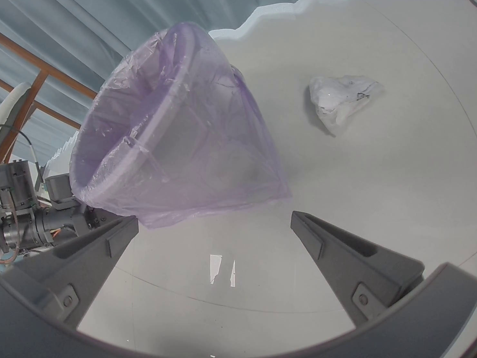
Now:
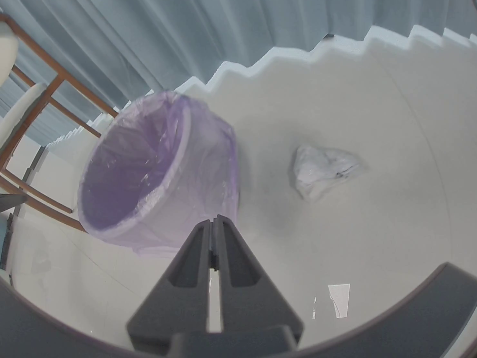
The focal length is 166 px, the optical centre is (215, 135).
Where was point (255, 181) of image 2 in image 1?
[271, 129]
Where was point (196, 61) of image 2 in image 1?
hidden
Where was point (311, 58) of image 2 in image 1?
[298, 9]
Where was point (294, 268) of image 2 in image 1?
[338, 210]
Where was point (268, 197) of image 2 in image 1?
[288, 141]
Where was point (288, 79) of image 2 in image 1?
[280, 30]
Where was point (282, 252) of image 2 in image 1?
[321, 196]
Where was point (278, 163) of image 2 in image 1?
[291, 106]
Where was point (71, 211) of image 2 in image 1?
hidden
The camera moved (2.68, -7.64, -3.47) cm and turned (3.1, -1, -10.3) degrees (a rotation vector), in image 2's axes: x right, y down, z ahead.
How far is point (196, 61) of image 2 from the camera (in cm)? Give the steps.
In image 1: hidden, so can't triangulate
Estimated depth ≈ 56.2 cm
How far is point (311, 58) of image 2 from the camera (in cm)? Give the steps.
In image 1: (298, 9)
Lens distortion: too large to triangulate
Estimated depth ≈ 48.9 cm
